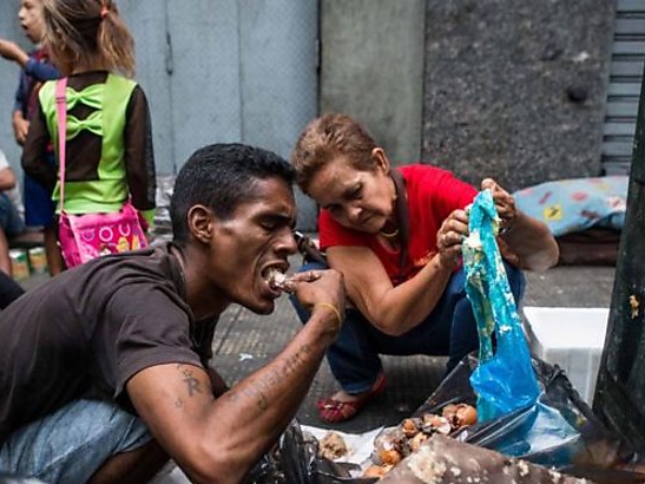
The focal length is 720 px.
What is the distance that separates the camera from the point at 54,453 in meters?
1.56

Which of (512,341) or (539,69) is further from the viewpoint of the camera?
(539,69)

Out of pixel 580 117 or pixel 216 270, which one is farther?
pixel 580 117

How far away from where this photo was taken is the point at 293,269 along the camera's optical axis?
14.8 ft

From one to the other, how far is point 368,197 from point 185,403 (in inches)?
45.5

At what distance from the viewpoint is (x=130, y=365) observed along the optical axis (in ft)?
4.27

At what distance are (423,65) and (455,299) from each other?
316 centimetres

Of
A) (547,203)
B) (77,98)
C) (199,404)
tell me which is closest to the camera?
(199,404)

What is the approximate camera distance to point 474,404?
2040mm

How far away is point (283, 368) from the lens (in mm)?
1377

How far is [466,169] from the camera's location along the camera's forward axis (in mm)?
5381

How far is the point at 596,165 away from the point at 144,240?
3781mm

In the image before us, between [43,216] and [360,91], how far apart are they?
2.40 metres

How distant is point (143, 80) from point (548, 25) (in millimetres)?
3015

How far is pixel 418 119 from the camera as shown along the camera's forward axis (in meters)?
5.33

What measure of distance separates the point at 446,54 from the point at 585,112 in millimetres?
1112

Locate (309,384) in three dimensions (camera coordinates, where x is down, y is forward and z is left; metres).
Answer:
(0.28, 1.43, 0.03)

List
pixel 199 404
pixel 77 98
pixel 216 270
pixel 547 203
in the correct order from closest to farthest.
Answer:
pixel 199 404
pixel 216 270
pixel 77 98
pixel 547 203

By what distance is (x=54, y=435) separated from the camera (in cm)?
157

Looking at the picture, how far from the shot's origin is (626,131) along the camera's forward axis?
5.51 meters

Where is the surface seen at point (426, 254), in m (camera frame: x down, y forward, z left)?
(0.04, 2.47, -0.35)

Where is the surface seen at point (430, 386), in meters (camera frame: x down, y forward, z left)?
(0.60, 3.02, -0.45)

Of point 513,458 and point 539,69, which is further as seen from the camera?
point 539,69
